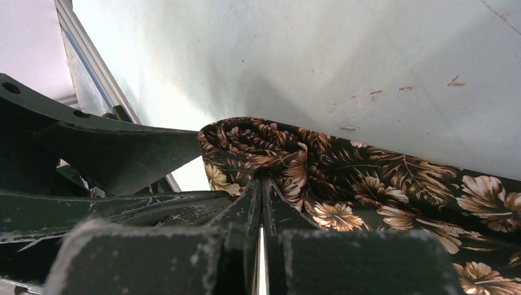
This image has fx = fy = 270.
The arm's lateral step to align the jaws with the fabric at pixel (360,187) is 2 in to the right.
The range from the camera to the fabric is 5 in.
